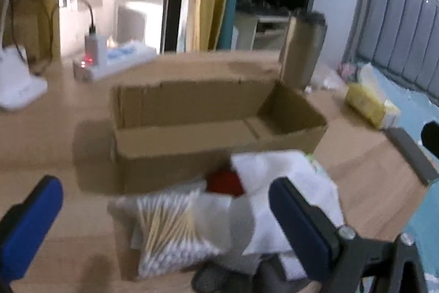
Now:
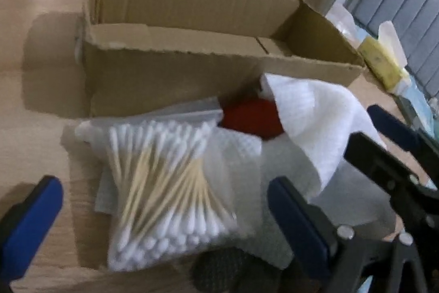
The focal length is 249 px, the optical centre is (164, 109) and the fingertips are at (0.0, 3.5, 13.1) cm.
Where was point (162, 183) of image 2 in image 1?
[167, 227]
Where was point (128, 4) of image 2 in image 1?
[142, 113]
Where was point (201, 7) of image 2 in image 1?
[195, 107]
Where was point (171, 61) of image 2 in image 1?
[170, 159]
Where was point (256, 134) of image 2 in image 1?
[230, 193]
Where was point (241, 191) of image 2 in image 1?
[215, 228]
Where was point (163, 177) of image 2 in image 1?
[167, 223]
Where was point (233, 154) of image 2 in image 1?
[212, 207]
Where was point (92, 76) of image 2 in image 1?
[123, 171]
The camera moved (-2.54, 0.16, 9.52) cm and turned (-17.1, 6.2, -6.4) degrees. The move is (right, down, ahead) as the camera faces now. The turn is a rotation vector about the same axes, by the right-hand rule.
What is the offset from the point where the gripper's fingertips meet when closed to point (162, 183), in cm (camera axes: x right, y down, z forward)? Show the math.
In image 1: (167, 227)
Lens distortion: too large to triangulate
Depth ~ 11.0 cm
Right of the camera = (x - centre x) * depth / focal length = (162 - 164) * 11.0 / 249 = -0.1 cm
Down from the camera = (y - centre y) * depth / focal length = (183 - 109) * 11.0 / 249 = 3.3 cm
From the fingertips = (right, down, depth) - fingertips = (-0.1, 3.3, 11.0) - (0.0, 3.5, 13.1) = (-0.1, -0.2, -2.1) cm
Between the fingers? yes
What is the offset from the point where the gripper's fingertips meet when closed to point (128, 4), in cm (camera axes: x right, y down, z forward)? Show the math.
In image 1: (142, 113)
Lens distortion: too large to triangulate
Depth ~ 21.6 cm
Right of the camera ~ -3.3 cm
Down from the camera ~ -9.8 cm
From the fingertips = (right, down, depth) - fingertips = (-3.3, -9.8, 21.6) - (0.0, 3.5, 13.1) = (-3.3, -13.3, 8.5) cm
Between the fingers? no
